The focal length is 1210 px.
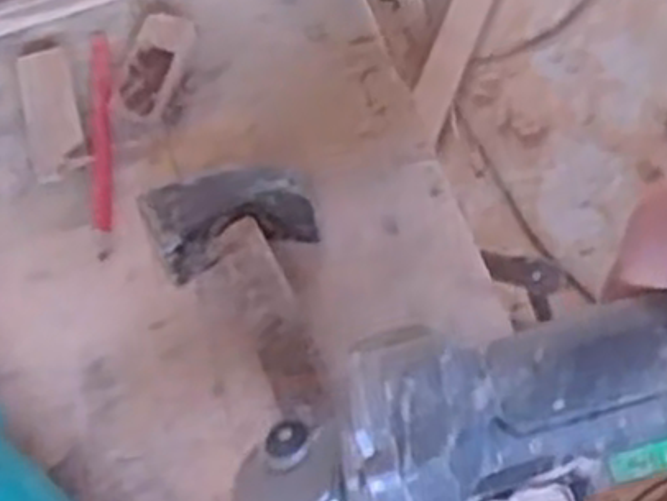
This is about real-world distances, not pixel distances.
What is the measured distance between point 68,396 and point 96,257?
0.084 metres

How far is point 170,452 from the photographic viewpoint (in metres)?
0.634

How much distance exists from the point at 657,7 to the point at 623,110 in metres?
0.205

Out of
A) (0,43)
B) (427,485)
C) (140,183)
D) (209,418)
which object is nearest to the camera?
(427,485)

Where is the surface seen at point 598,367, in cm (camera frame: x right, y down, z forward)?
(8.1, 3.6, 36.5)

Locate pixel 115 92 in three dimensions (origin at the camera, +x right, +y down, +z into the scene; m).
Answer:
(-0.134, -0.098, 0.759)

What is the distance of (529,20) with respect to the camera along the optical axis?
5.554ft

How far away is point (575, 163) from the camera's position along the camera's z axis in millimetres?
1559

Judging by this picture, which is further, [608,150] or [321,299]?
[608,150]

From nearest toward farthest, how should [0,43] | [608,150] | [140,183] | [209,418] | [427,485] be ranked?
[427,485] < [209,418] < [140,183] < [0,43] < [608,150]

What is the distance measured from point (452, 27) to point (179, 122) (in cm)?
98.9

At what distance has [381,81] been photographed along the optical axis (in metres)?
0.750

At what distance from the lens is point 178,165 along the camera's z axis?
0.730 metres

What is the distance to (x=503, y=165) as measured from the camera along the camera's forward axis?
61.46 inches

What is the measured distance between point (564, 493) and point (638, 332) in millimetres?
54

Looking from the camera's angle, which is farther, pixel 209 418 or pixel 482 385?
pixel 209 418

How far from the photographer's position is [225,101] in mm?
753

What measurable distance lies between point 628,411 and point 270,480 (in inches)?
4.74

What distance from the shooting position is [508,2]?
5.592 feet

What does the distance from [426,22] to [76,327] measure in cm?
111.4

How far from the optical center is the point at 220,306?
2.190 feet

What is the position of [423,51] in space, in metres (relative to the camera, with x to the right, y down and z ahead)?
(0.124, -0.275, 1.654)

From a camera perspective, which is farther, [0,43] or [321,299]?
[0,43]
